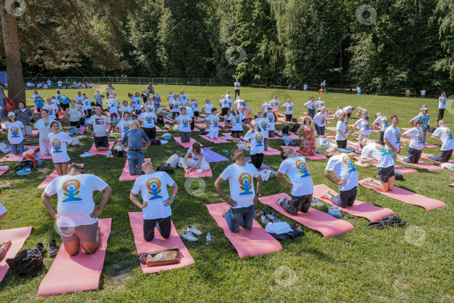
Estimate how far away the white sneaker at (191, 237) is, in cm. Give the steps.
Edges: (182, 236), (197, 238)
Real size across the line of sight ~ 32.9 cm
Size in the image = sqrt((197 - 182)**2 + (238 - 236)**2) = 15 px
Focal length ~ 270 px
Depth = focal length * real size / size in the image = 270 * 32.9 / 15 = 592.2 cm
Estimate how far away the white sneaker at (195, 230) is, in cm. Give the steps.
Edges: (186, 226), (202, 233)
Real size across the line of sight ~ 37.0 cm
Size in the image = sqrt((202 - 186)**2 + (233 - 226)**2) = 17 px
Depth = focal length * real size / size in the image = 270 * 37.0 / 17 = 587.6 cm
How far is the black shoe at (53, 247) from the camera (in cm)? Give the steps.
Edges: (53, 239), (53, 256)
Real size across the line of sight ~ 34.2 cm
Size in the image = 256 - 239 = 17 px
Depth = focal length * real size / size in the image = 270 * 34.2 / 17 = 543.2 cm
